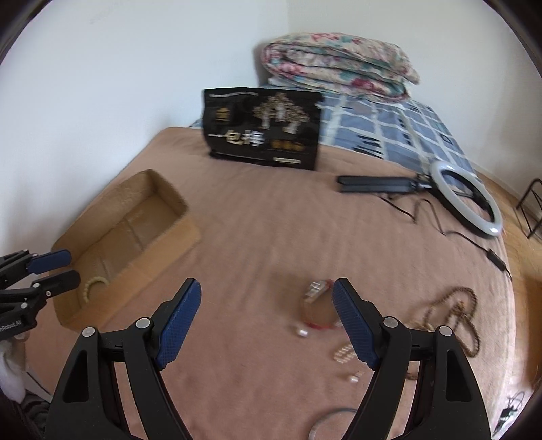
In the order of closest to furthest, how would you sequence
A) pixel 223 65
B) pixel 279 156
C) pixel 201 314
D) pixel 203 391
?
pixel 203 391, pixel 201 314, pixel 279 156, pixel 223 65

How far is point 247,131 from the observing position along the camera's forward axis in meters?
0.362

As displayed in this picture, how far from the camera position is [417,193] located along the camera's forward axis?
33.4 centimetres

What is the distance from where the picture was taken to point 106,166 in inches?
15.69

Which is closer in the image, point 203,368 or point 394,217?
point 203,368

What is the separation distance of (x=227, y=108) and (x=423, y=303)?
0.453 metres

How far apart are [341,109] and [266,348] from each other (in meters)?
0.761

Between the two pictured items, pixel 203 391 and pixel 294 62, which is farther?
pixel 294 62

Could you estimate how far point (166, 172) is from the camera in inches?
16.21

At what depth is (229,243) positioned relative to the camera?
28.7 centimetres

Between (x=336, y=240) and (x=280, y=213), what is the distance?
0.307 ft

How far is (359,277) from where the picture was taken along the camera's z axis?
24.3 cm

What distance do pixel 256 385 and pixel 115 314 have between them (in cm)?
21.2

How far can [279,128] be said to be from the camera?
34.4cm

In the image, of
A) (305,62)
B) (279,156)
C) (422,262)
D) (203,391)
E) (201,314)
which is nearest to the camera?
(203,391)

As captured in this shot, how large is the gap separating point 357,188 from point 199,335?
0.329 metres

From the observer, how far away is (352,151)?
422 mm

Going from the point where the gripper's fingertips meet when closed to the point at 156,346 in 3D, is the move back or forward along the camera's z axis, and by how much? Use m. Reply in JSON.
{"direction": "back", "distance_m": 0.069}

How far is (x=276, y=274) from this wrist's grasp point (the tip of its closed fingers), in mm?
128

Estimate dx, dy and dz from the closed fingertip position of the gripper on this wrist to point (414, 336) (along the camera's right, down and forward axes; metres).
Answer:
(0.059, 0.009, -0.069)

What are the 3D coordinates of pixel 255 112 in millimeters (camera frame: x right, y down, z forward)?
(-19, -204, 337)

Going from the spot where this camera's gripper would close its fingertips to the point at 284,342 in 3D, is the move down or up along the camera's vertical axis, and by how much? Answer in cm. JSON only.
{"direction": "down", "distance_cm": 9.0}

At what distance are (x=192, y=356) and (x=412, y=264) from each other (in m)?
0.314

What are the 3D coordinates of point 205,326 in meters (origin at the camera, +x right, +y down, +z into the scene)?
(-0.070, 0.117, 0.213)

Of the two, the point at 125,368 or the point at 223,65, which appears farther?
the point at 223,65

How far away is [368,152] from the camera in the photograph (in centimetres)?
44.8

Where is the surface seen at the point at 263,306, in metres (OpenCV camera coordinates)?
(-0.004, 0.094, 0.228)
